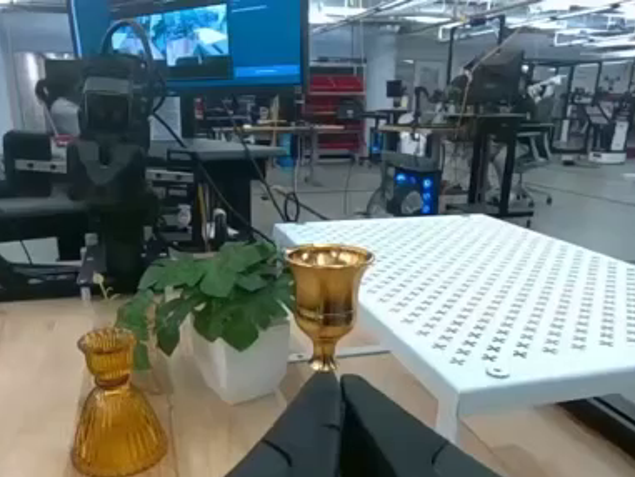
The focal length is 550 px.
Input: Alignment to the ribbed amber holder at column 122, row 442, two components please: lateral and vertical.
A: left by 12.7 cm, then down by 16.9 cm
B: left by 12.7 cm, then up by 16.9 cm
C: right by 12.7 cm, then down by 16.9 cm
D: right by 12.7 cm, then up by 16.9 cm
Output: A
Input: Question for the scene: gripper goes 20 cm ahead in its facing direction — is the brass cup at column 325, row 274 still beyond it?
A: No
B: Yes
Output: A
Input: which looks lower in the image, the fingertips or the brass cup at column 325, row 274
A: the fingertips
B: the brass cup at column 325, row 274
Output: A
